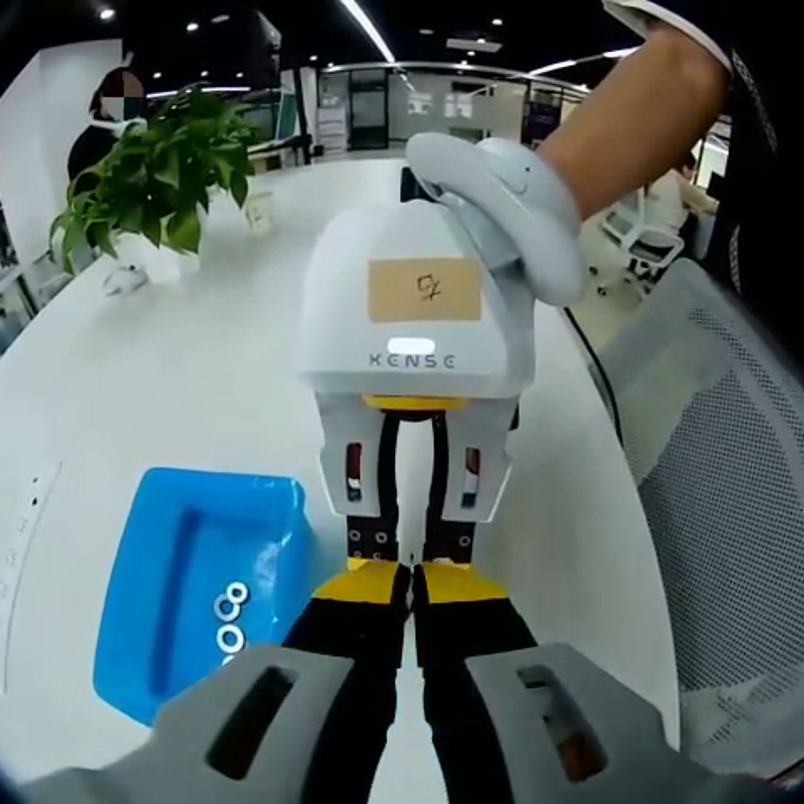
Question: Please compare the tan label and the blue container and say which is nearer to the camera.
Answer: The tan label.

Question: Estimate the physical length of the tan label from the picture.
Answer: 2.5 centimetres.

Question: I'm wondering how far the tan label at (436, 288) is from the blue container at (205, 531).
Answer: 23.9 centimetres.

